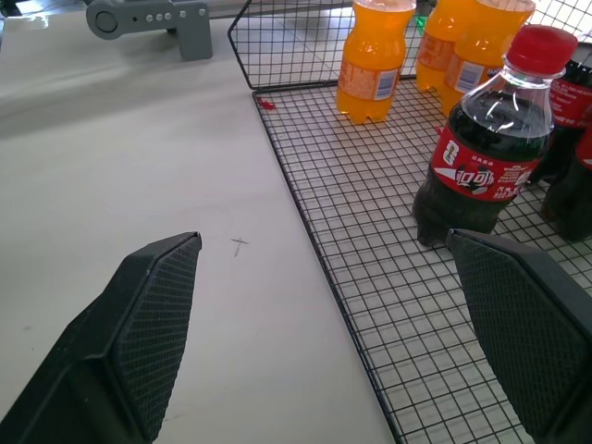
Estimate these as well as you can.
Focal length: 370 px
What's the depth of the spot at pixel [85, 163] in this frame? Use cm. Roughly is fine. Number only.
34
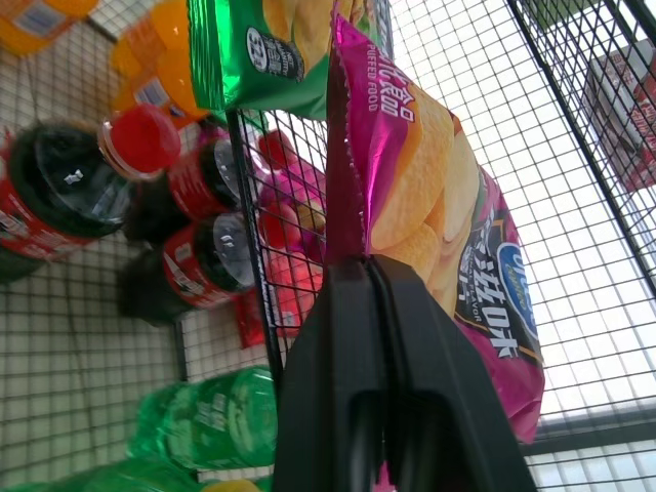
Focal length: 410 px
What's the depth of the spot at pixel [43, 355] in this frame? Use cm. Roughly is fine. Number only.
25
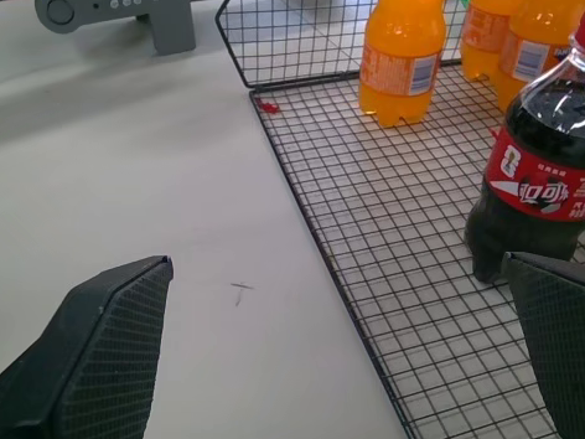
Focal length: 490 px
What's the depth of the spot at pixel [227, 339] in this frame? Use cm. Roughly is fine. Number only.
27
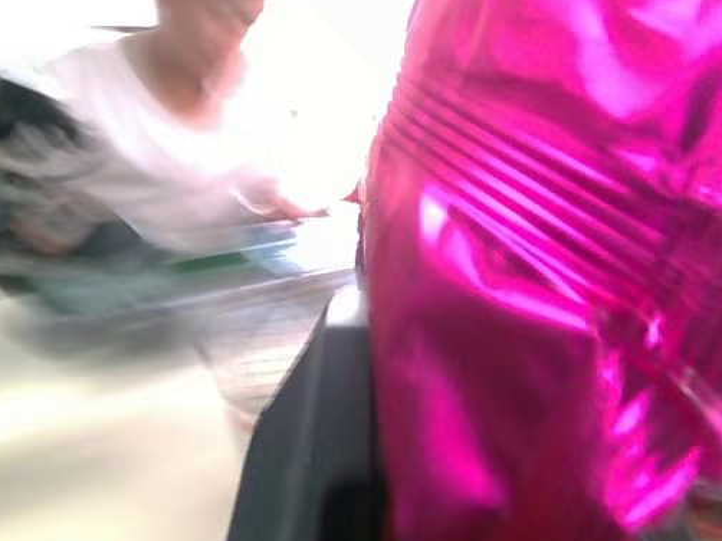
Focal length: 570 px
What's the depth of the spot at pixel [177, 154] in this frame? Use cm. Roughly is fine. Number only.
81
